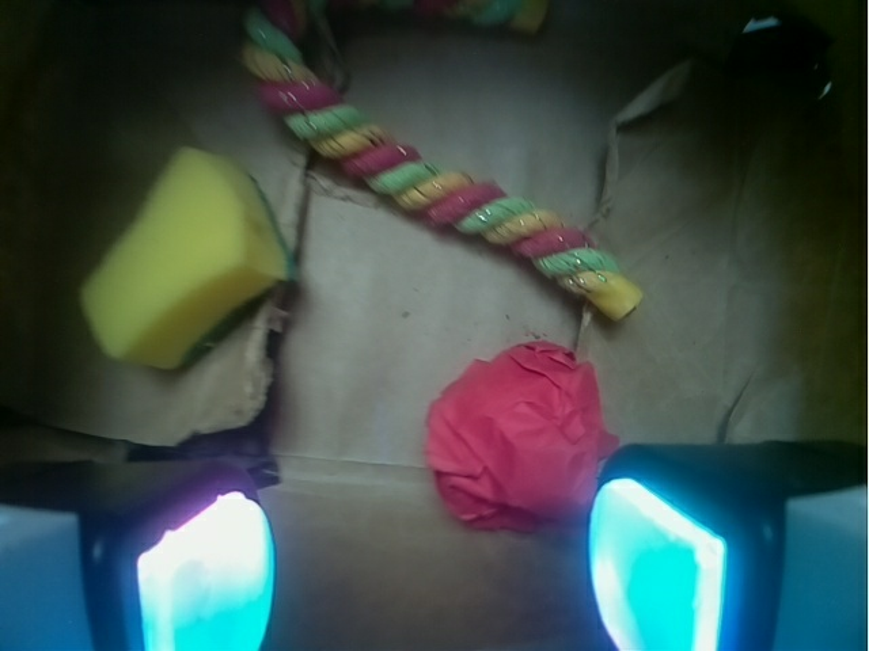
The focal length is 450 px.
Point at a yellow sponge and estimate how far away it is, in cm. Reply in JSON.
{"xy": [183, 259], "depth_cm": 11.7}
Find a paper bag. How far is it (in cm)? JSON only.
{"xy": [409, 312], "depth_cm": 15.8}
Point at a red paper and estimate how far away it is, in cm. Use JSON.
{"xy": [516, 431], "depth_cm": 11.6}
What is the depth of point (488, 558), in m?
0.152
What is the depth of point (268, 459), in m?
0.149
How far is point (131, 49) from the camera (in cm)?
15.5
